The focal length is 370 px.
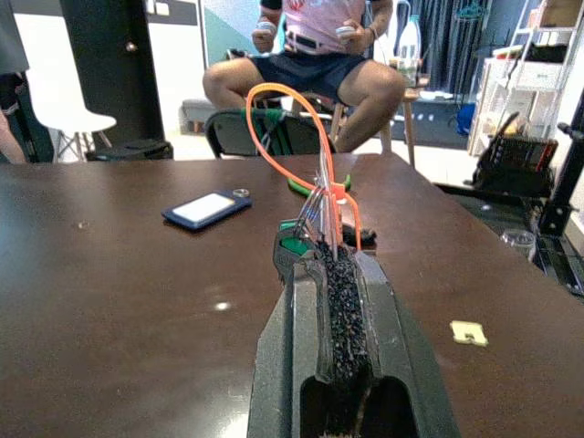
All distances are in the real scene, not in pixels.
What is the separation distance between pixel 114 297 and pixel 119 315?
3.3cm

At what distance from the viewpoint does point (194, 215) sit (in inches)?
20.33

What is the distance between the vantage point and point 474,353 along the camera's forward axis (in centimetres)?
27.3

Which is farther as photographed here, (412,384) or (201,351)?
(201,351)

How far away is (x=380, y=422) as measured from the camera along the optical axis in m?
0.071

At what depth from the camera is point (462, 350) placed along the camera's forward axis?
0.277 m

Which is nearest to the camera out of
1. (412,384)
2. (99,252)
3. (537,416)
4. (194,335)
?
(412,384)

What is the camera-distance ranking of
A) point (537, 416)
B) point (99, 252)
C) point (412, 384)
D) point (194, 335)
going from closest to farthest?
point (412, 384)
point (537, 416)
point (194, 335)
point (99, 252)

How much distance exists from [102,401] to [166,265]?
0.192 meters

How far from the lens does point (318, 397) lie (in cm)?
6.9

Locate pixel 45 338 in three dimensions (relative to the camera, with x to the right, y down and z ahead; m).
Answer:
(-0.209, 0.104, 0.310)

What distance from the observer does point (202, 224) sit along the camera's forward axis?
496mm

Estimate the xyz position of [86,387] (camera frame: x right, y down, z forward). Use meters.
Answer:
(-0.144, 0.120, 0.257)

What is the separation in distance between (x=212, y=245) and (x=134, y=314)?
5.59 inches

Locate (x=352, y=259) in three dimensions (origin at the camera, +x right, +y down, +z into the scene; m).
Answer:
(0.017, 0.012, 0.102)

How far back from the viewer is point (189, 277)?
40.1 cm

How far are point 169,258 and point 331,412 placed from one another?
0.398 metres

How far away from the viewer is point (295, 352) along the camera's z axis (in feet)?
0.234

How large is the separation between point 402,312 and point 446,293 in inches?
11.64

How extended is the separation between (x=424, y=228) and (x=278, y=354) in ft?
1.429

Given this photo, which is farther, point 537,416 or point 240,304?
point 240,304

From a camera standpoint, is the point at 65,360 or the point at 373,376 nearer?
the point at 373,376

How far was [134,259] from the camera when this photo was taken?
1.433ft
